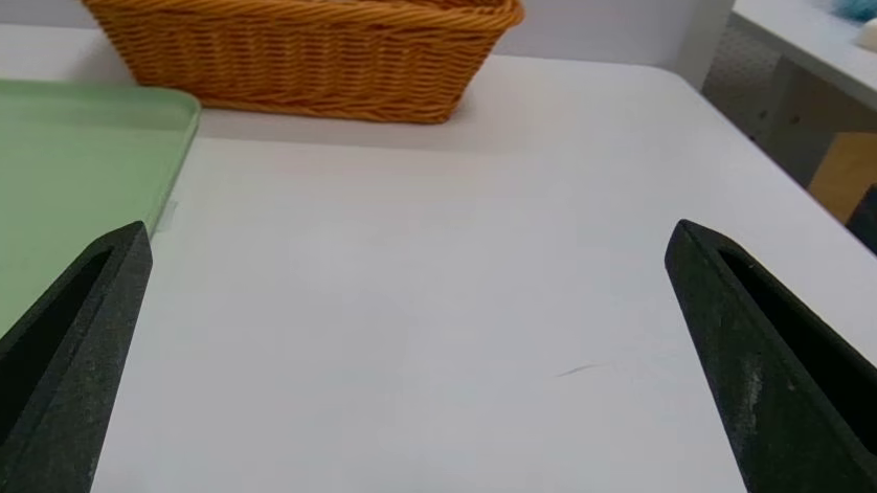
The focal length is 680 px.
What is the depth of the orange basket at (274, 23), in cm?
41.9
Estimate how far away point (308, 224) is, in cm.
36.6
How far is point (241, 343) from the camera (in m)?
0.288
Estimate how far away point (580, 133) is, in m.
0.490
